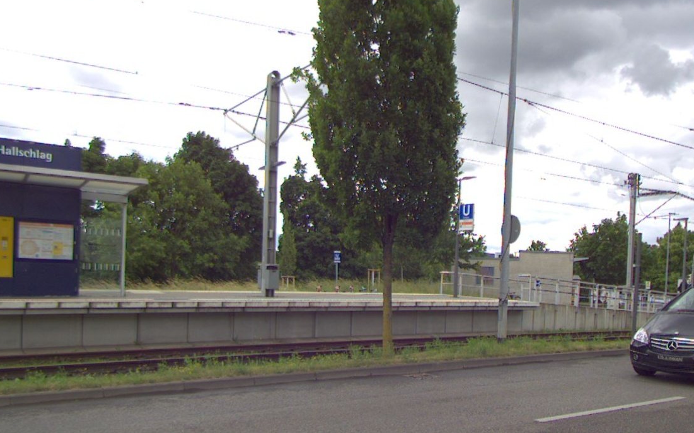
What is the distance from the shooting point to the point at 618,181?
34.3 metres

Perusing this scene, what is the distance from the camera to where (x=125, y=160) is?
38415mm

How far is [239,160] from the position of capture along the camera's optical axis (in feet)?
134

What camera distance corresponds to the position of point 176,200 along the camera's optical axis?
1419 inches

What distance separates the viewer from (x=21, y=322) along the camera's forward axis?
43.5ft

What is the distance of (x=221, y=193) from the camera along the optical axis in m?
41.6

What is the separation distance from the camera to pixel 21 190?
49.0 feet

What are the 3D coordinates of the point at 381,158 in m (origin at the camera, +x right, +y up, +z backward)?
(0.58, 0.94, -10.71)

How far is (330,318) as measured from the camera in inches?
685

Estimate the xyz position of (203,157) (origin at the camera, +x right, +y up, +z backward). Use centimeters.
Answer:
(-949, 366, -4178)

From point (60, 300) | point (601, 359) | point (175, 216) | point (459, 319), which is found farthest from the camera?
point (175, 216)

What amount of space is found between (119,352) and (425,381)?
6959 millimetres

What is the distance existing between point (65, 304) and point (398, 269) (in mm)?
34605

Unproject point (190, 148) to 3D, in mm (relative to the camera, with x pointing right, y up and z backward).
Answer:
(-10531, 4331, -42801)

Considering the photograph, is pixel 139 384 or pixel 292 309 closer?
pixel 139 384

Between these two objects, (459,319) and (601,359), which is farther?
(459,319)

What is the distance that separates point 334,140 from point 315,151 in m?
0.99

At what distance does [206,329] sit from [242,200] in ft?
84.7

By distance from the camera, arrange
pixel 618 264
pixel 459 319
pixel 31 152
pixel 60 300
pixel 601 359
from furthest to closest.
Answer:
1. pixel 618 264
2. pixel 459 319
3. pixel 31 152
4. pixel 60 300
5. pixel 601 359

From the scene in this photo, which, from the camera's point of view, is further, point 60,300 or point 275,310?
point 275,310

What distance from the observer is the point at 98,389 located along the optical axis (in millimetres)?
7473

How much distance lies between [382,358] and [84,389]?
4.65 meters

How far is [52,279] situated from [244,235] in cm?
2290
